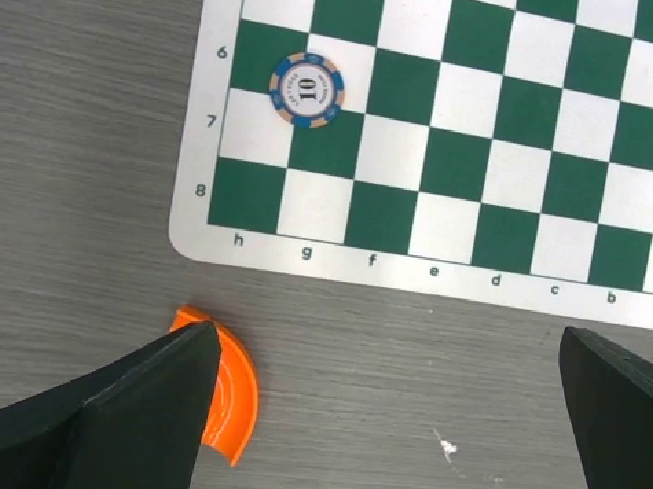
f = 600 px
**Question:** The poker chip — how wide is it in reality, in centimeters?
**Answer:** 4.0 centimeters

